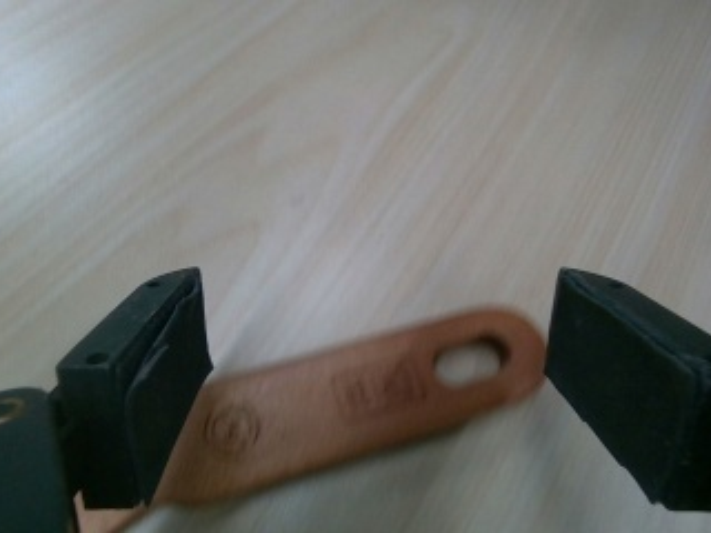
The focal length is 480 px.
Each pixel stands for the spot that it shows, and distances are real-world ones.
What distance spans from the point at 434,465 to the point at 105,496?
0.072m

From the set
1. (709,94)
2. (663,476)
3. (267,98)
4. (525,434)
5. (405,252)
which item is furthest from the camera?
(709,94)

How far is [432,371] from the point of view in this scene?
120mm

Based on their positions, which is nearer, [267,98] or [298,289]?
[298,289]

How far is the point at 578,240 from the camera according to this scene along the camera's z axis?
148 mm

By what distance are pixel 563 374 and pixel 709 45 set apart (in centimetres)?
18.6

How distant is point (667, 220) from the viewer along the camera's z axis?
155mm

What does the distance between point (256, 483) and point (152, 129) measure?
0.112 metres

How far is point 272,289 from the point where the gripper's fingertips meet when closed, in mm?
31

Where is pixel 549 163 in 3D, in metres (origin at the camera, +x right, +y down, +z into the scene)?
(0.064, -0.034, 0.162)

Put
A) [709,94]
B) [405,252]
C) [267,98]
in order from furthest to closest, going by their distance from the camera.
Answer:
[709,94]
[267,98]
[405,252]

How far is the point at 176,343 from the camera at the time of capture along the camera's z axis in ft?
0.259

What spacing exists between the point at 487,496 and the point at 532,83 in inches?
5.63

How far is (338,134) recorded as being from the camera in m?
0.158

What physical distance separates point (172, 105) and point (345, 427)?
11.8 cm

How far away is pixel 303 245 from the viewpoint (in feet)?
0.448

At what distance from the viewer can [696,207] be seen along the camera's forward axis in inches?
6.27

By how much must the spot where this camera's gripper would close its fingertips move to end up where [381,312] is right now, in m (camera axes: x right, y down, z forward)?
(0.003, 0.006, 0.016)

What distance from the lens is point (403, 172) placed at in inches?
6.04

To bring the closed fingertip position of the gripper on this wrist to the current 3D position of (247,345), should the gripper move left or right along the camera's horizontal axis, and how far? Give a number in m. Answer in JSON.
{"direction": "left", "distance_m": 0.031}

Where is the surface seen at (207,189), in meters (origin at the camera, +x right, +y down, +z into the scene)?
(-0.045, -0.023, 0.142)

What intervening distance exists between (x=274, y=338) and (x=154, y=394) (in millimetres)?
53

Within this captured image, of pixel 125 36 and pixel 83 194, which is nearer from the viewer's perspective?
pixel 83 194

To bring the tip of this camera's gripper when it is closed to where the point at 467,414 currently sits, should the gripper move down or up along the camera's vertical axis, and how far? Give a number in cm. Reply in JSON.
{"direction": "down", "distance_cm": 2.9}

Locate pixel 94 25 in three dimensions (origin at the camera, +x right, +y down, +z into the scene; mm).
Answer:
(-97, -90, 172)

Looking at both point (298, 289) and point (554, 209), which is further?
point (554, 209)

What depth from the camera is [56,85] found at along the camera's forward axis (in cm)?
15.6
